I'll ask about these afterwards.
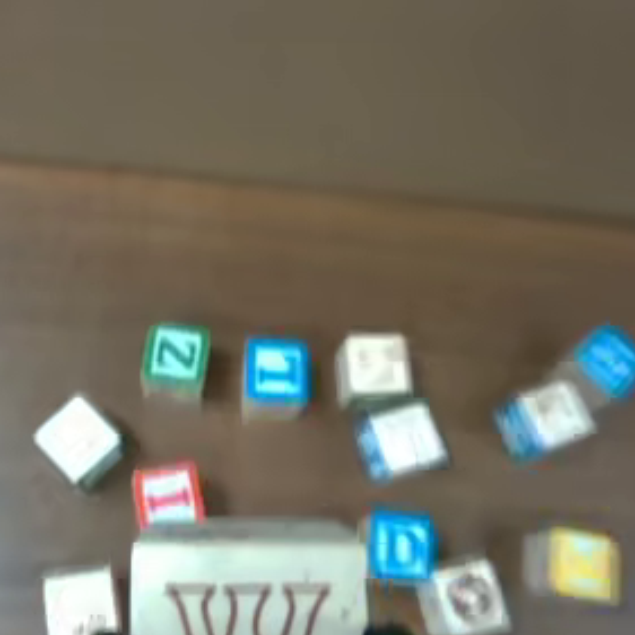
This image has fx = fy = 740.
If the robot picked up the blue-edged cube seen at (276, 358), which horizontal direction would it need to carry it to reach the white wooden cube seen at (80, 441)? Left.
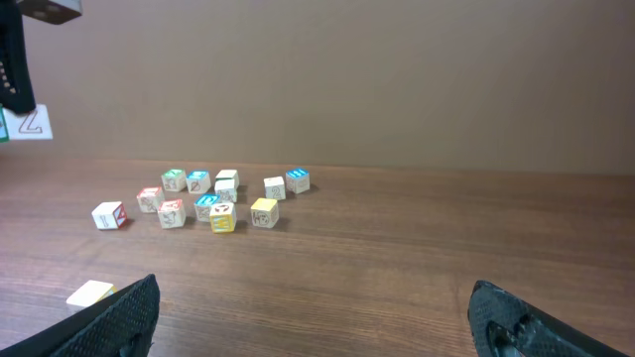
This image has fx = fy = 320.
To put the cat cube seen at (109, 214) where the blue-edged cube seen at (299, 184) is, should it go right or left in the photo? Right.
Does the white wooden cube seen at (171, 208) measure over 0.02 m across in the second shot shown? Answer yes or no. Yes.
